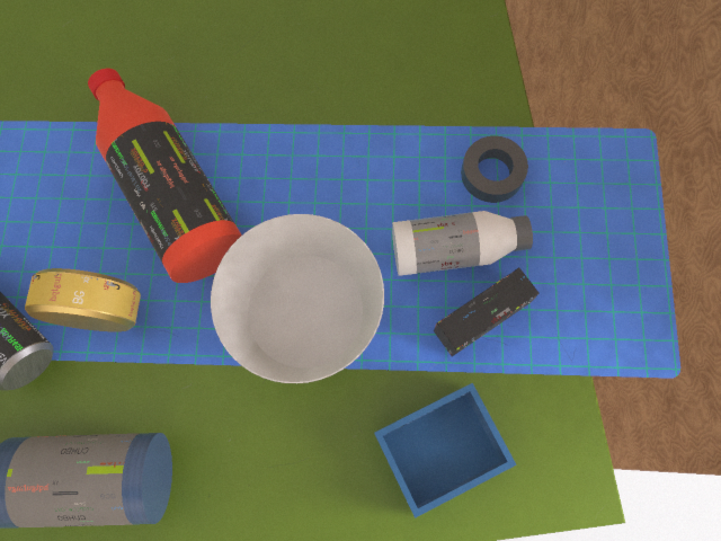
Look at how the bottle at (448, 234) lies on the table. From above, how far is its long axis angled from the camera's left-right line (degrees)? 7 degrees
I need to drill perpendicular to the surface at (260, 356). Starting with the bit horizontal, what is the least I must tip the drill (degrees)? 21 degrees
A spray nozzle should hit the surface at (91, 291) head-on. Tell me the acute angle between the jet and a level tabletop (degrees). 58 degrees
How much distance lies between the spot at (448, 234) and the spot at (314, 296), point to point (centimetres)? 13 cm
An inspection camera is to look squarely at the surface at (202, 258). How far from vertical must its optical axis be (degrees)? 90 degrees
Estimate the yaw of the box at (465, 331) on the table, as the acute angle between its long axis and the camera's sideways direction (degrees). 34 degrees
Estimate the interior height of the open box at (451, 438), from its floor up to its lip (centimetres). 3 cm
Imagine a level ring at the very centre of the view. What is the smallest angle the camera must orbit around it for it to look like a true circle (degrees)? 16 degrees
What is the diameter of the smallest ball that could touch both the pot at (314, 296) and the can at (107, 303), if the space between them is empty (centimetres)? 7 cm
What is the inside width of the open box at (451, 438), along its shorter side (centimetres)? 6 cm
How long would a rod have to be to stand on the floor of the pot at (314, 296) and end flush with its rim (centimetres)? 5 cm
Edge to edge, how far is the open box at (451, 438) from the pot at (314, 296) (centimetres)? 6 cm
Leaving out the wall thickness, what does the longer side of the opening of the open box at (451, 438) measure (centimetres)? 8 cm
